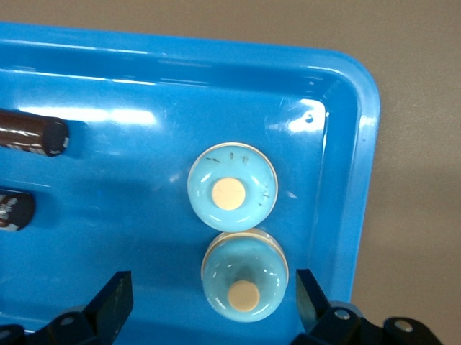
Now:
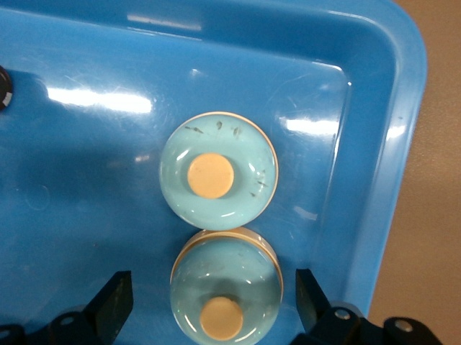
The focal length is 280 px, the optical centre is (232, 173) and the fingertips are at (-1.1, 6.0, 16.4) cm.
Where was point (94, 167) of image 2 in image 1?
[135, 190]
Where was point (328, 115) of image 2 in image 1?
[313, 137]
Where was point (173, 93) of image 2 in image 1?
[192, 129]
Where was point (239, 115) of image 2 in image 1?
[245, 144]
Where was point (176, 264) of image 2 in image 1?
[205, 260]
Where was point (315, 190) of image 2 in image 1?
[307, 194]
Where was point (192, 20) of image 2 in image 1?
[203, 74]
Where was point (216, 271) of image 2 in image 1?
[236, 262]
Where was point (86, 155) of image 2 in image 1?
[128, 181]
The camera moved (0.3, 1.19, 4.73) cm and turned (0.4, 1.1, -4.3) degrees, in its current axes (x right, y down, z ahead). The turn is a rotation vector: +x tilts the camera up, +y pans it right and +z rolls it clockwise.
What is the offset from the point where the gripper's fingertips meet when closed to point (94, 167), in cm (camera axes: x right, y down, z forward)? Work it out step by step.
Same point in image 1: (135, 190)
Lens distortion: small
With the camera's turn undone = (135, 190) rotated by (-0.4, -1.1, 4.3) degrees = (128, 185)
Shift in x = 128 - 94 = 34 px
Pixels from centre = 128 - 232 = -104 px
Depth = (focal length * move right - pixels from centre * move ahead) / shift = (280 * 0.3 - (-104) * 4.73) / 34 = (84 - (-491.92)) / 34 = 575.92 / 34 = 16.9 cm
Right of the camera = (x - centre x) * depth / focal length = (94 - 232) * 16.9 / 280 = -8.3 cm
Down from the camera = (y - centre y) * depth / focal length = (167 - 173) * 16.9 / 280 = -0.4 cm
Offset = (right, down, depth) - fingertips = (-8.3, -0.4, 16.9) - (-1.1, 6.0, 16.4) = (-7.2, -6.4, 0.5) cm
Would the fingertips close on that exact spot? no
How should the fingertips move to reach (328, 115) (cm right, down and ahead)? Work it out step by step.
Same point in image 1: (313, 137)
Lens distortion: small
With the camera's turn undone = (313, 137) rotated by (-0.4, -1.1, 4.3) degrees = (310, 145)
Shift in y = 145 - 115 = 30 px
Pixels from centre = 145 - 173 = -28 px
Depth = (focal length * move down - pixels from centre * move ahead) / shift = (280 * 1.19 - (-28) * 4.73) / 30 = (333.2 - (-132.44)) / 30 = 465.64 / 30 = 15.5 cm
Right of the camera = (x - centre x) * depth / focal length = (328 - 232) * 15.5 / 280 = 5.3 cm
Down from the camera = (y - centre y) * depth / focal length = (115 - 173) * 15.5 / 280 = -3.2 cm
Offset = (right, down, depth) - fingertips = (5.3, -3.2, 15.5) - (-1.1, 6.0, 16.4) = (6.4, -9.2, -0.9) cm
Would the fingertips close on that exact spot? no
